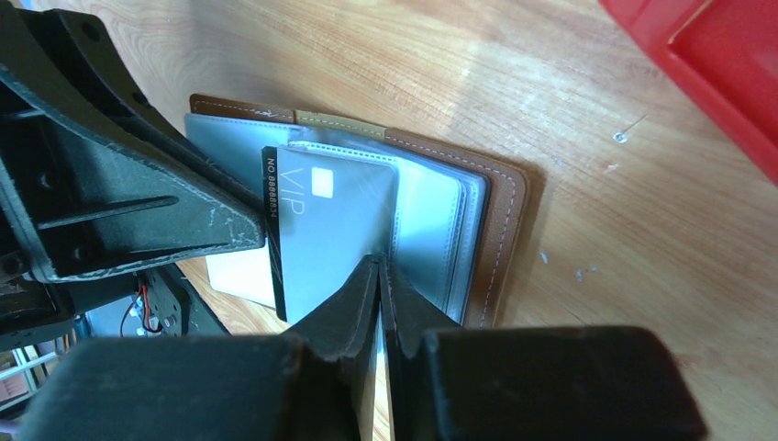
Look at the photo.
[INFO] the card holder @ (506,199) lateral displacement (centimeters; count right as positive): +4.3
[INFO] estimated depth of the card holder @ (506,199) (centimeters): 11.8
